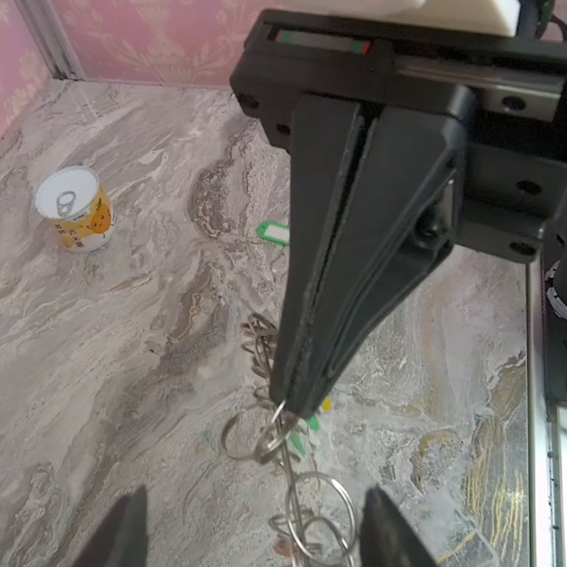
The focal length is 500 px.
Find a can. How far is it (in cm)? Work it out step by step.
Location: (74, 201)
Opposite edges: (53, 174), (103, 244)
Apparent span = √((103 − 53)² + (244 − 174)²) = 86 px
Real span ≈ 9.6 cm
Distance = focal length × real span / apparent span = 500 × 9.6 / 86 = 55.8 cm
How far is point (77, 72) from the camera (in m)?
0.870
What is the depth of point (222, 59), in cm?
78.2
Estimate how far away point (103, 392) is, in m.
0.483
